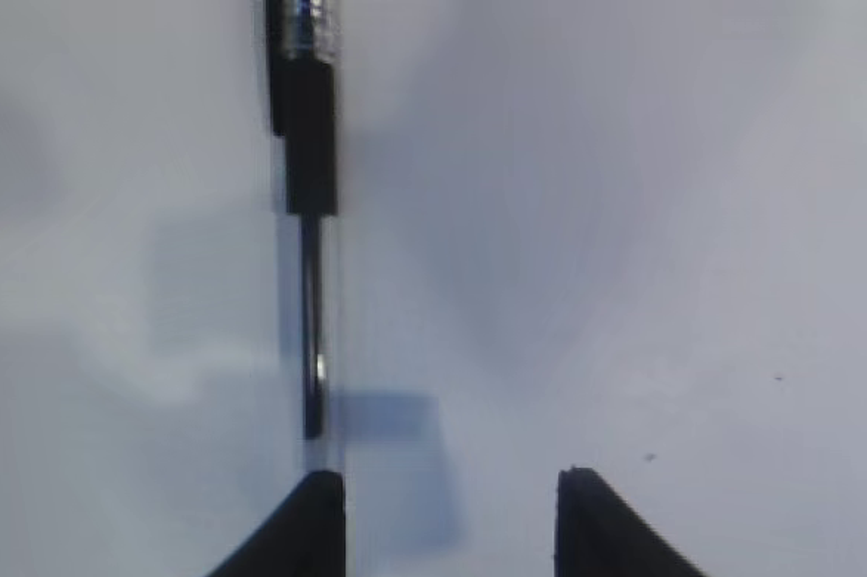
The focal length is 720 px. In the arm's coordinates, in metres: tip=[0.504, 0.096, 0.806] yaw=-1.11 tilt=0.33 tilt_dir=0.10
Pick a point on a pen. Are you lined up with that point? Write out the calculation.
Pen: at (302, 30)
Spot straight below the gripper: (429, 463)
Error right in the image ≈ -0.027 m
Error up in the image ≈ 0.090 m
Image right, in the arm's axes = (cos(yaw), sin(yaw)) = (cos(-1.11), sin(-1.11)) = (0.445, -0.896)
Image up, in the arm's axes = (-sin(yaw), cos(yaw)) = (0.896, 0.445)
Move = error right × image right + error up × image up = -0.027 × (0.445, -0.896) + 0.090 × (0.896, 0.445) = (0.069, 0.064) m
Goal = tip + move = (0.504, 0.096) + (0.069, 0.064) = (0.573, 0.160) m
Distance to move = √(0.069² + 0.064²) = 0.094 m
Lined up (within 0.02 m)? 0.094 ≥ 0.02, so no
